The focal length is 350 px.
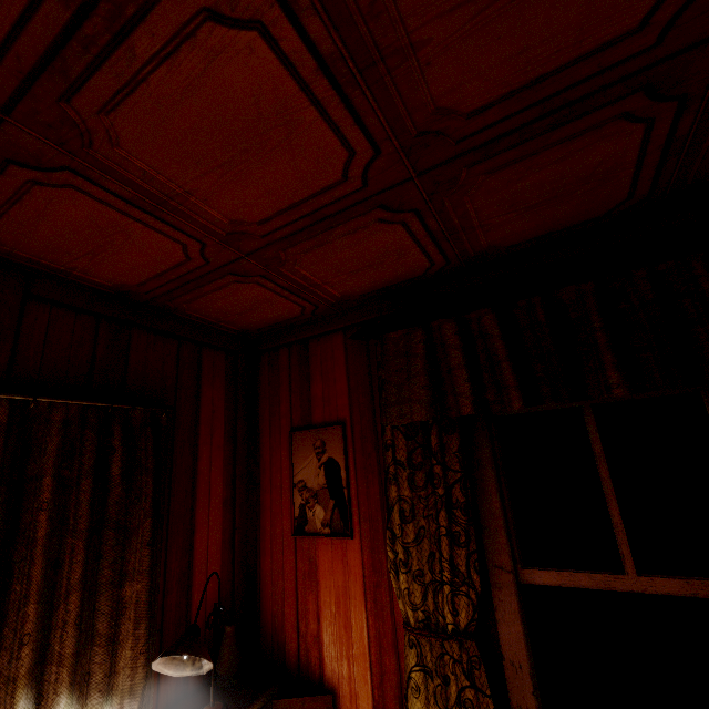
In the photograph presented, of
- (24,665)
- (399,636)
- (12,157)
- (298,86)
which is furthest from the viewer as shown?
(399,636)

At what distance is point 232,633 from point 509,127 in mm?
2644

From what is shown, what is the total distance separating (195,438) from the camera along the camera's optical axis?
2.17 meters

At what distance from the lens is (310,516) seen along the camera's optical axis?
212cm

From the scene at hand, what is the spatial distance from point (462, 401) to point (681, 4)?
4.30 feet

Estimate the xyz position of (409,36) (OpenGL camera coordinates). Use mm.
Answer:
(129, 748, -833)

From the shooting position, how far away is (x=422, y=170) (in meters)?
1.23

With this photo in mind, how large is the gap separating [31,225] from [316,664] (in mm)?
2461

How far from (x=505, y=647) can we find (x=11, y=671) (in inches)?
72.9

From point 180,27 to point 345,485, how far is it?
6.50 ft

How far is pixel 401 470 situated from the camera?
5.66 ft

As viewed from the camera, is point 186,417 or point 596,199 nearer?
point 596,199

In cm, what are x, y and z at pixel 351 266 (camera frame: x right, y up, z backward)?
(-1, 45, -180)

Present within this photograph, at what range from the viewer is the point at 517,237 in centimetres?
167

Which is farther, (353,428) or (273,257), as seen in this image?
(353,428)

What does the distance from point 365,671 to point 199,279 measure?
2.15 meters

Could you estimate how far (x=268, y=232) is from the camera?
1.48 meters

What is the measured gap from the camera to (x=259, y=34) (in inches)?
31.8

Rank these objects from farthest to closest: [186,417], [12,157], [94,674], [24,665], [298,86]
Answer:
[186,417] > [94,674] > [24,665] > [12,157] > [298,86]

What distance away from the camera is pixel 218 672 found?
1.87m

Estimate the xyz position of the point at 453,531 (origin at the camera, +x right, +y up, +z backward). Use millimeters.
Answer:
(438, -780, -1565)

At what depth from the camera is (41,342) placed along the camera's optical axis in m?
1.60
